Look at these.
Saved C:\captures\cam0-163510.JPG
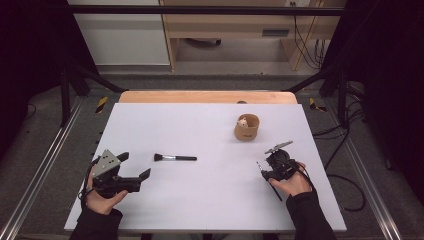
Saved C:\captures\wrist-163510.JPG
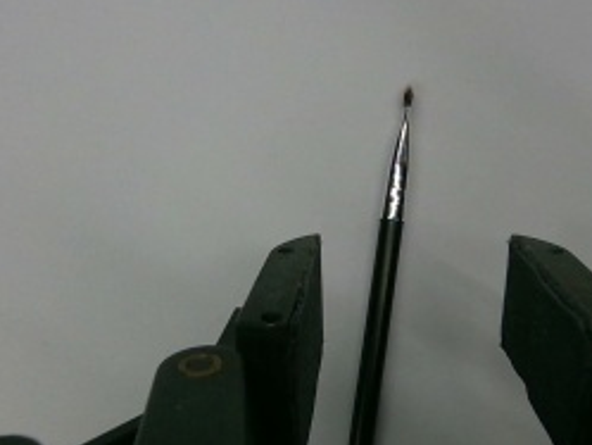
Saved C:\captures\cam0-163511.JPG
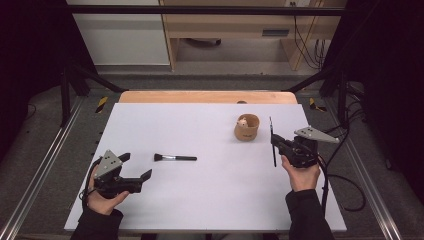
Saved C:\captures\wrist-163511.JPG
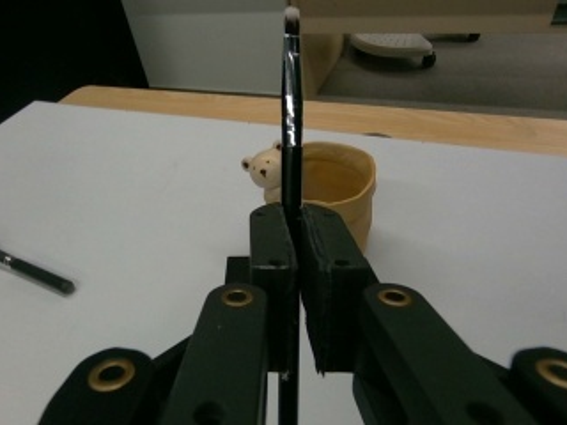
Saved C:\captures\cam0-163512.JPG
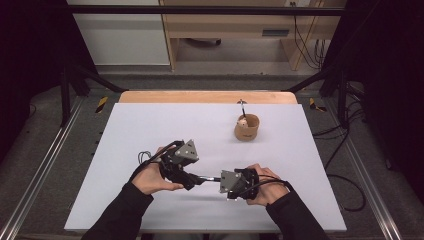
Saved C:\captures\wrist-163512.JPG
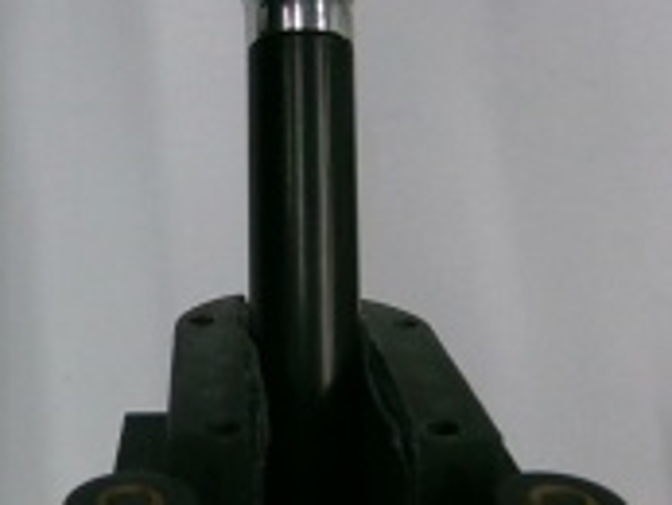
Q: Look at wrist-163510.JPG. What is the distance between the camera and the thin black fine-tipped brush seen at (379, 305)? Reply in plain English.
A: Looks like 127 mm.
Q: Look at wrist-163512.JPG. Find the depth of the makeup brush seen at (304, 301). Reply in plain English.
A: About 83 mm.
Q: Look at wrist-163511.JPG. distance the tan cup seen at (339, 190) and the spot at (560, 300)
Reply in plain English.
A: About 163 mm.
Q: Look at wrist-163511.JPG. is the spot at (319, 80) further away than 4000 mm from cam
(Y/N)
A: N
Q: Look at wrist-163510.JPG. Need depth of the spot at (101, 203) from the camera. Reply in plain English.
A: The spot at (101, 203) sits about 141 mm away.
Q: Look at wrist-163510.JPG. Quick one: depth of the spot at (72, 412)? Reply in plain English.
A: I'd estimate 131 mm.
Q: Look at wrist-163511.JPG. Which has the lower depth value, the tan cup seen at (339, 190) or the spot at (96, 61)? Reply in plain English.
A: The tan cup seen at (339, 190) is in front.
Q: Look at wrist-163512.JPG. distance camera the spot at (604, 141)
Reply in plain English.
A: 275 mm from the camera.
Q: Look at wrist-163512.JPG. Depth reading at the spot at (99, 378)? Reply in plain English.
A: Depth: 171 mm.
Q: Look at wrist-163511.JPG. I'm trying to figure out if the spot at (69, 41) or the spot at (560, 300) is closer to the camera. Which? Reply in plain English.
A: The closer one is the spot at (560, 300).
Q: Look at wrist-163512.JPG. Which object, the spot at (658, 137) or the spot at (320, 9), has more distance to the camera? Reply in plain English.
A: The spot at (658, 137) is the more distant one.
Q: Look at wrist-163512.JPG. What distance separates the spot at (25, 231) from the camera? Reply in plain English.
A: Depth: 168 mm.
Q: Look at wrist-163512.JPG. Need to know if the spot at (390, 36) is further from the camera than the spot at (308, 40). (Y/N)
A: Y
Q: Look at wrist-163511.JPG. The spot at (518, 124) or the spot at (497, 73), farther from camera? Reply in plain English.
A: Farther: the spot at (497, 73)
